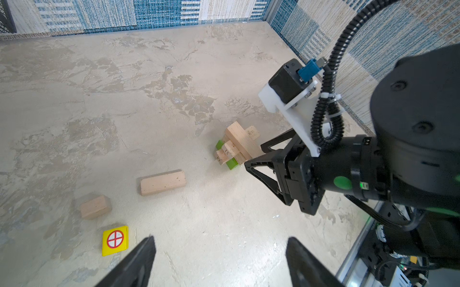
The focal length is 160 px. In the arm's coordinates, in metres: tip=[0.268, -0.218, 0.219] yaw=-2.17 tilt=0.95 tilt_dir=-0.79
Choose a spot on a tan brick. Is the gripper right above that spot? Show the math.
Tan brick: pixel (162, 182)
Spot straight below the gripper: (187, 225)
Gap right in the picture ≈ -0.048 m
Gap up in the picture ≈ 0.064 m
Picture right, in the arm's axes = (cos(yaw), sin(yaw)) = (cos(-2.17), sin(-2.17)) = (-0.564, -0.826)
Picture up, in the arm's axes = (-sin(yaw), cos(yaw)) = (0.826, -0.564)
Move = gap right × picture right + gap up × picture up = -0.048 × (-0.564, -0.826) + 0.064 × (0.826, -0.564) = (0.080, 0.004) m
Goal = tip + move = (0.268, -0.218) + (0.080, 0.004) = (0.348, -0.214) m
Distance to move = √(0.080² + 0.004²) = 0.080 m
Lined up (within 0.02 m)? 0.080 ≥ 0.02, so no
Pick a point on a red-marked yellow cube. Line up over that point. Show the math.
Red-marked yellow cube: pixel (115, 240)
Spot straight below the gripper: (187, 225)
Gap right in the picture ≈ -0.101 m
Gap up in the picture ≈ -0.017 m
Picture right, in the arm's axes = (cos(yaw), sin(yaw)) = (cos(-2.17), sin(-2.17)) = (-0.564, -0.826)
Picture up, in the arm's axes = (-sin(yaw), cos(yaw)) = (0.826, -0.564)
Move = gap right × picture right + gap up × picture up = -0.101 × (-0.564, -0.826) + (-0.017) × (0.826, -0.564) = (0.043, 0.093) m
Goal = tip + move = (0.268, -0.218) + (0.043, 0.093) = (0.311, -0.125) m
Distance to move = √(0.043² + 0.093²) = 0.102 m
Lined up before moving (within 0.02 m)? 0.102 ≥ 0.02, so no
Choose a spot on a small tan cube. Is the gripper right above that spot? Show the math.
Small tan cube: pixel (95, 206)
Spot straight below the gripper: (187, 225)
Gap right in the picture ≈ -0.133 m
Gap up in the picture ≈ 0.024 m
Picture right, in the arm's axes = (cos(yaw), sin(yaw)) = (cos(-2.17), sin(-2.17)) = (-0.564, -0.826)
Picture up, in the arm's axes = (-sin(yaw), cos(yaw)) = (0.826, -0.564)
Move = gap right × picture right + gap up × picture up = -0.133 × (-0.564, -0.826) + 0.024 × (0.826, -0.564) = (0.095, 0.096) m
Goal = tip + move = (0.268, -0.218) + (0.095, 0.096) = (0.363, -0.122) m
Distance to move = √(0.095² + 0.096²) = 0.135 m
Lined up (within 0.02 m)? 0.135 ≥ 0.02, so no
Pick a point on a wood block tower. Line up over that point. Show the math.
Wood block tower: pixel (236, 146)
Spot straight below the gripper: (187, 225)
Gap right in the picture ≈ 0.064 m
Gap up in the picture ≈ 0.110 m
Picture right, in the arm's axes = (cos(yaw), sin(yaw)) = (cos(-2.17), sin(-2.17)) = (-0.564, -0.826)
Picture up, in the arm's axes = (-sin(yaw), cos(yaw)) = (0.826, -0.564)
Move = gap right × picture right + gap up × picture up = 0.064 × (-0.564, -0.826) + 0.110 × (0.826, -0.564) = (0.055, -0.115) m
Goal = tip + move = (0.268, -0.218) + (0.055, -0.115) = (0.323, -0.333) m
Distance to move = √(0.055² + (-0.115)²) = 0.127 m
Lined up before moving (within 0.02 m)? 0.127 ≥ 0.02, so no
